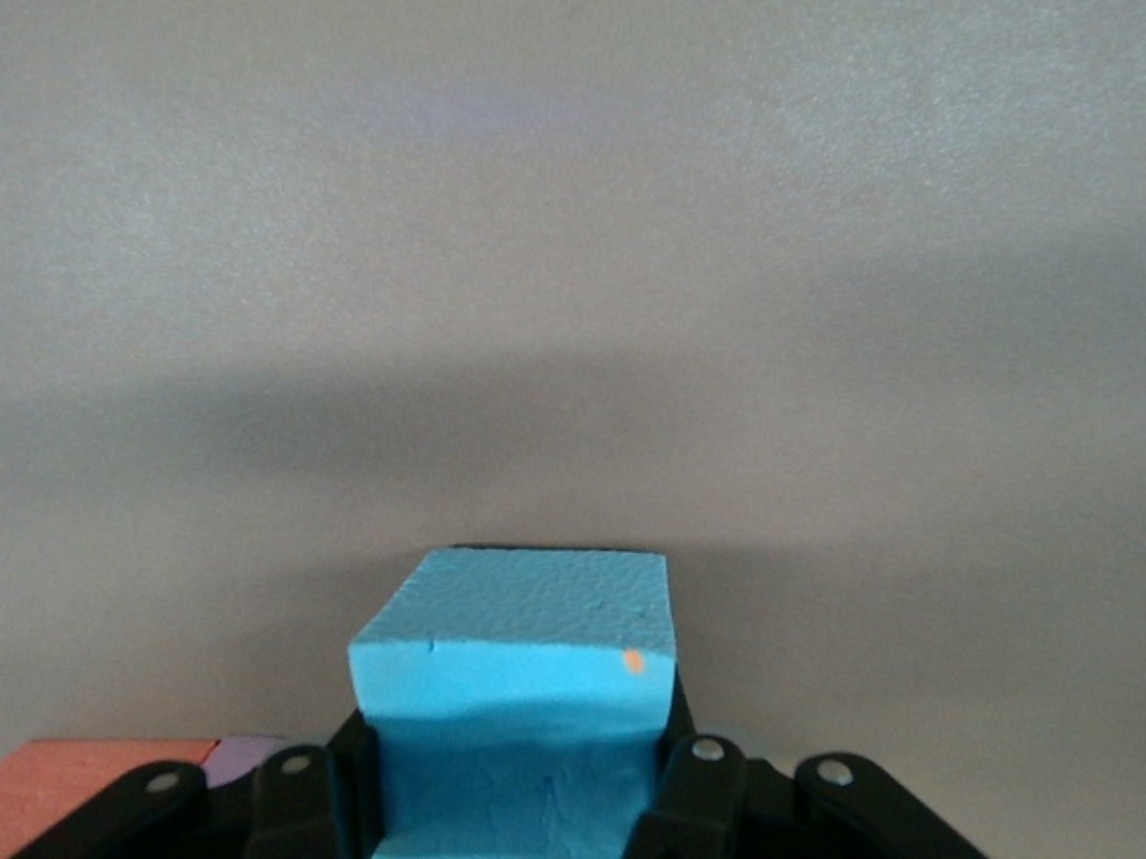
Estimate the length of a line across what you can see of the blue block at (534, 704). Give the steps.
Physical size ≈ 5.3 cm
Edges: (359, 704), (670, 704)
Apparent size = 670 − 359 = 311 px
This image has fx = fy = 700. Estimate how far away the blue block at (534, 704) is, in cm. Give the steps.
Distance = focal length × physical size ÷ apparent size = 700 × 5.3 ÷ 311 = 11.9 cm
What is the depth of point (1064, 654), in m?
0.172
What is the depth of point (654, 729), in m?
0.116
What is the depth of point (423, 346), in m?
0.167
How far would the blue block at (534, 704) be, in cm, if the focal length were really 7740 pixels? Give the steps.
Distance = focal length × physical size ÷ apparent size = 7740 × 5.3 ÷ 311 = 131.9 cm
